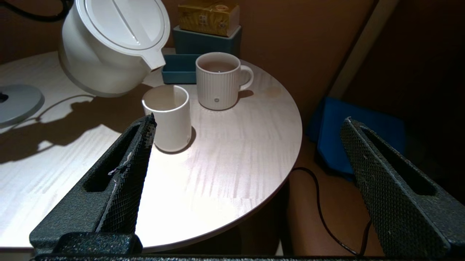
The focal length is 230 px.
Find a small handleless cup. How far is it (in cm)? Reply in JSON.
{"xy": [167, 116], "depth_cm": 37.1}
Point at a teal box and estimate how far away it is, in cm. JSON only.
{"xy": [205, 40], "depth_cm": 61.4}
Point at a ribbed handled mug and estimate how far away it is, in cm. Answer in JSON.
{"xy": [220, 79], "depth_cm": 48.1}
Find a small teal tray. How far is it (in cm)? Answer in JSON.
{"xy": [179, 68], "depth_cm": 62.4}
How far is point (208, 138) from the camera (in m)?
0.453
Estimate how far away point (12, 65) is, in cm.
60.9
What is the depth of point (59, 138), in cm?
43.4
